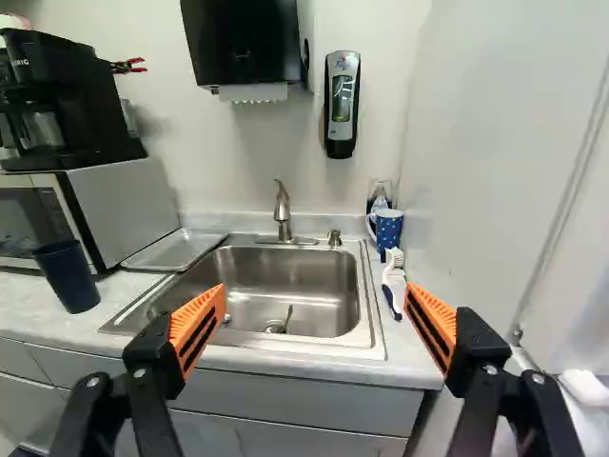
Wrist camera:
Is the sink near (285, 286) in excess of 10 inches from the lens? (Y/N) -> Y.
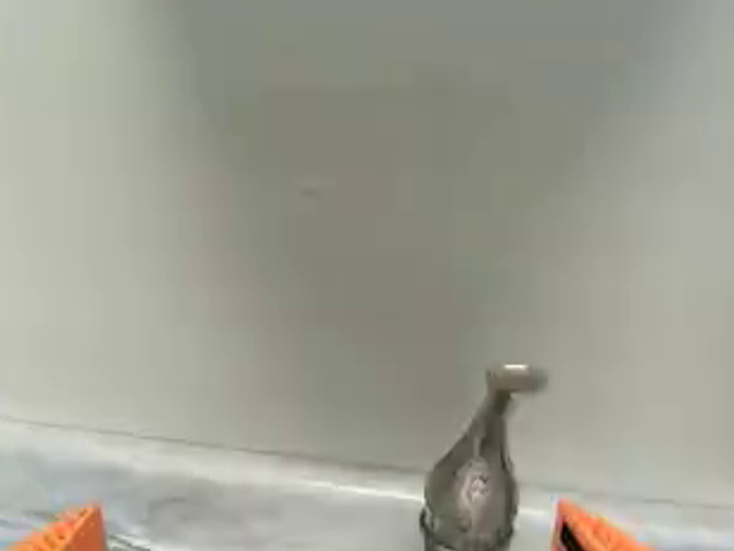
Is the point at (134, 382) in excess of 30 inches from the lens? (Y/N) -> N.
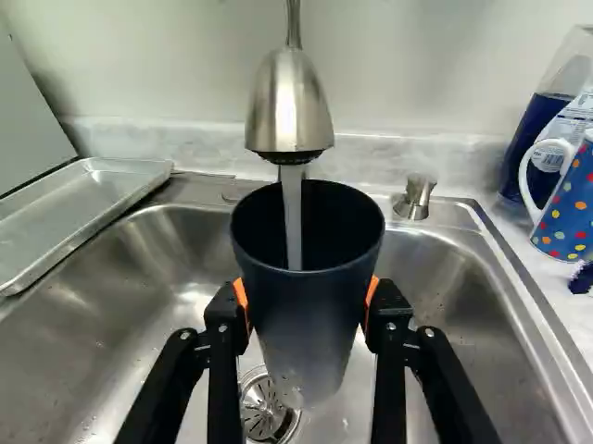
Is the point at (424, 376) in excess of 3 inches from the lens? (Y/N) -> Y.
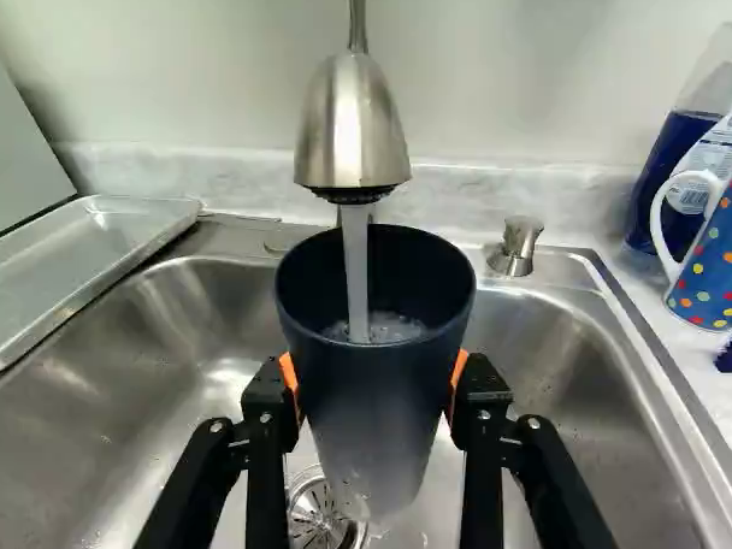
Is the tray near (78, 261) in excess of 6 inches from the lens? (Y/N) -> Y.
